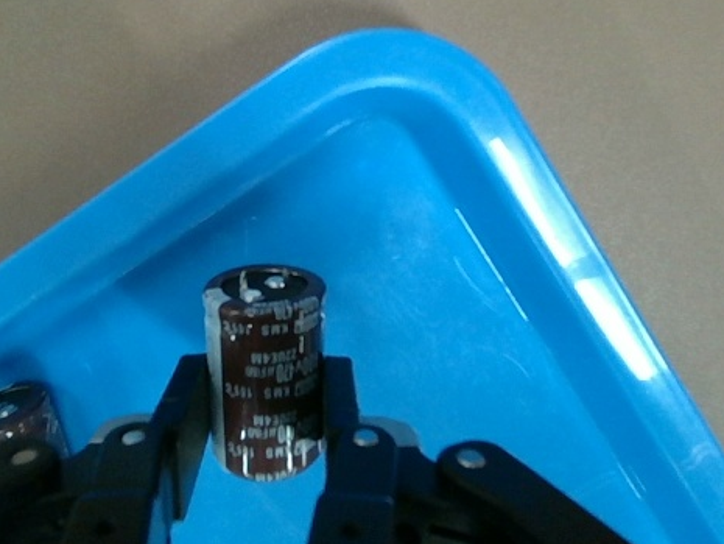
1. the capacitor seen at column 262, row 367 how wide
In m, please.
0.027 meters
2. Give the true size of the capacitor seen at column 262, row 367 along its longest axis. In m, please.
0.052 meters
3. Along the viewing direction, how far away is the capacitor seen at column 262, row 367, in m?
0.141 meters
